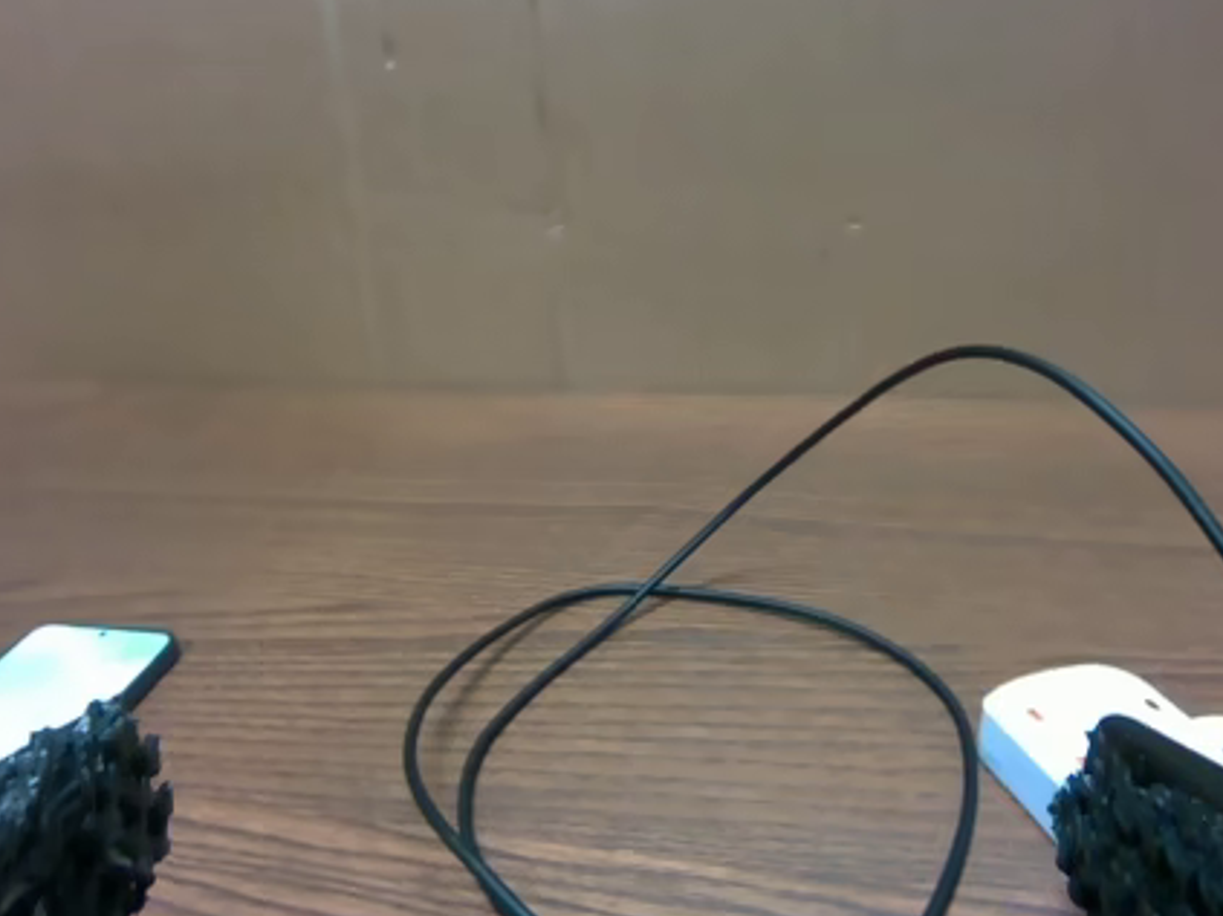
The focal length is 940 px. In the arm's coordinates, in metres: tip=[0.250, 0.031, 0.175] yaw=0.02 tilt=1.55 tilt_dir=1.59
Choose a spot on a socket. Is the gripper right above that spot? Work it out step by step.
Socket: at (1050, 703)
Going straight down, the gripper lands: below the image
Error right in the image ≈ 0.137 m
Error up in the image ≈ 0.178 m
Image right, in the arm's axes = (cos(yaw), sin(yaw)) = (cos(0.02), sin(0.02)) = (1.000, 0.020)
Image up, in the arm's axes = (-sin(yaw), cos(yaw)) = (-0.020, 1.000)
Move = error right × image right + error up × image up = 0.137 × (1.000, 0.020) + 0.178 × (-0.020, 1.000) = (0.133, 0.181) m
Target = tip + move = (0.250, 0.031) + (0.133, 0.181) = (0.383, 0.212) m
Length of the move = √(0.133² + 0.181²) = 0.225 m
Lined up (within 0.02 m)? 0.225 ≥ 0.02, so no
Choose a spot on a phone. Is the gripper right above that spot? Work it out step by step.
Phone: at (4, 720)
Going straight down, the gripper lands: below the image
Error right in the image ≈ -0.261 m
Error up in the image ≈ 0.212 m
Image right, in the arm's axes = (cos(yaw), sin(yaw)) = (cos(0.02), sin(0.02)) = (1.000, 0.020)
Image up, in the arm's axes = (-sin(yaw), cos(yaw)) = (-0.020, 1.000)
Move = error right × image right + error up × image up = -0.261 × (1.000, 0.020) + 0.212 × (-0.020, 1.000) = (-0.265, 0.207) m
Target = tip + move = (0.250, 0.031) + (-0.265, 0.207) = (-0.015, 0.238) m
Length of the move = √((-0.265)² + 0.207²) = 0.336 m
Lined up (within 0.02 m)? 0.336 ≥ 0.02, so no
